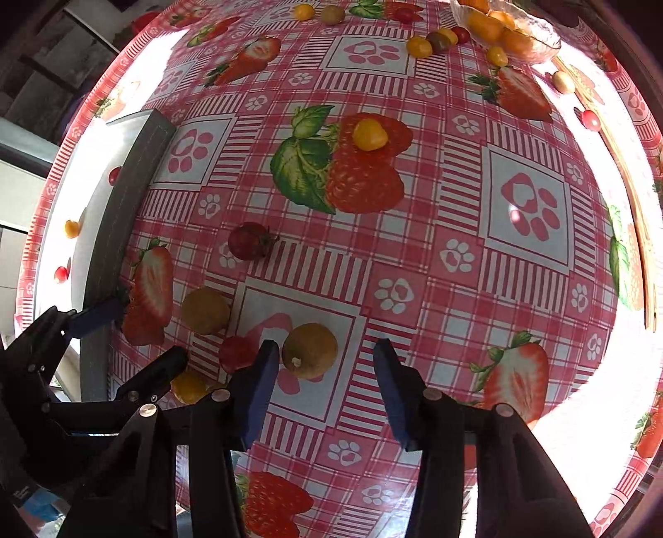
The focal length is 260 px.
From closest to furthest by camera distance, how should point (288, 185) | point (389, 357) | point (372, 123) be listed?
point (389, 357), point (372, 123), point (288, 185)

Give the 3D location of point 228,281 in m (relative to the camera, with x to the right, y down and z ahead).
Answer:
(-0.058, -0.001, 0.145)

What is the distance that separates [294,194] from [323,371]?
3.85 inches

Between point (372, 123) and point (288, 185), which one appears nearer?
point (372, 123)

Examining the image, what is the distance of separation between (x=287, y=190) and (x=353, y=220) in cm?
4.4

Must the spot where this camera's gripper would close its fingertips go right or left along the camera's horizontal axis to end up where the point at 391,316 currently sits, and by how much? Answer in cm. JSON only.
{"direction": "right", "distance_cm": 3.2}

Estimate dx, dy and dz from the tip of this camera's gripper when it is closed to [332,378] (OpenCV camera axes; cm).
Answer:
(0.3, 1.3, -0.2)

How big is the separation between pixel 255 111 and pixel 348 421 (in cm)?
21.8

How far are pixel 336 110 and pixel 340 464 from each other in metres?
0.22

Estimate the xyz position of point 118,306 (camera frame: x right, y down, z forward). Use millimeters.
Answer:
(-170, 19, 158)

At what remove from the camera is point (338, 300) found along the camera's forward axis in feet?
0.43

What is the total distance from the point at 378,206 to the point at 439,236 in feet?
0.12

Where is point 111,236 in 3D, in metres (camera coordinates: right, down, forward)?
(-0.171, -0.037, 0.148)

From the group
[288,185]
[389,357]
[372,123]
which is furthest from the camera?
[288,185]

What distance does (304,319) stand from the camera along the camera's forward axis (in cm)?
13.3

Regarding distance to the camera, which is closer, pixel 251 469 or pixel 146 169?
pixel 251 469

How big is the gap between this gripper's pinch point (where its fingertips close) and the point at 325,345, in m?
0.02

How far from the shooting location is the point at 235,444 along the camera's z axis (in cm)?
6.2

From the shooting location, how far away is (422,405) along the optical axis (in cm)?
7.2

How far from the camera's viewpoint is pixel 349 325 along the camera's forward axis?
128 millimetres

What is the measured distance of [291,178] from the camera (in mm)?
143

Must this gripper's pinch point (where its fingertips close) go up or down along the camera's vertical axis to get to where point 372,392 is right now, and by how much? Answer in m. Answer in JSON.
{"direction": "down", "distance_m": 0.020}

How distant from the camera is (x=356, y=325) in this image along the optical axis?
0.13 m

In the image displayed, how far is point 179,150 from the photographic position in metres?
0.17

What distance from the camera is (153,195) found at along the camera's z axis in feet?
0.55

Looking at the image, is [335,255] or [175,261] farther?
[175,261]

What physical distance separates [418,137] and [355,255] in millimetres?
86
